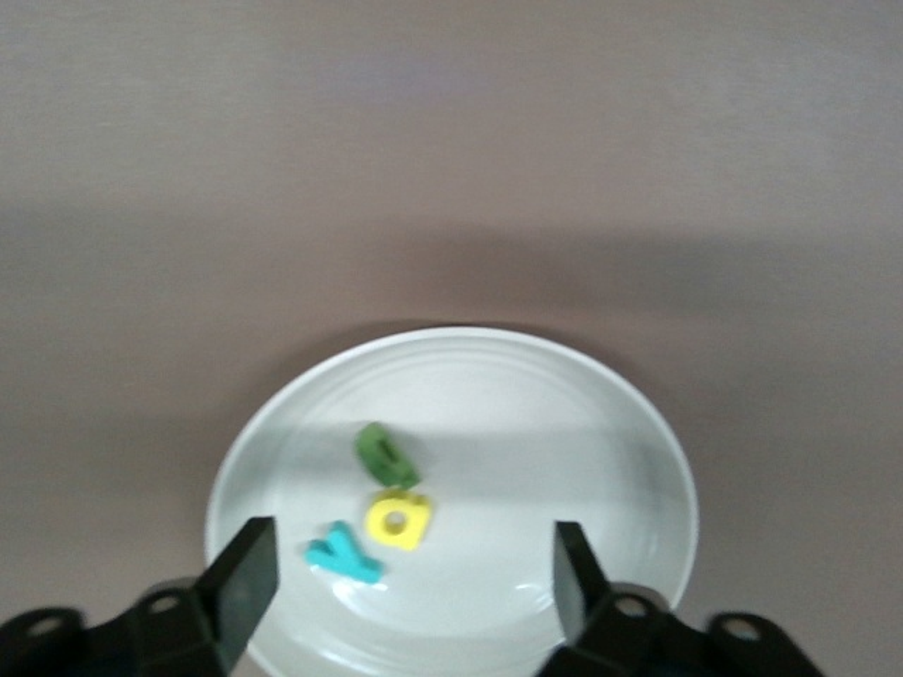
Q1. gap between jaw tips and the yellow letter seen at (398, 519) in m?
A1. 0.079 metres.

Q2. What translation of the gripper, in its own frame, lands the fingertips on the dark green letter seen at (385, 454) in m?
A2. 0.017 metres left / 0.006 metres up / 0.062 metres forward.

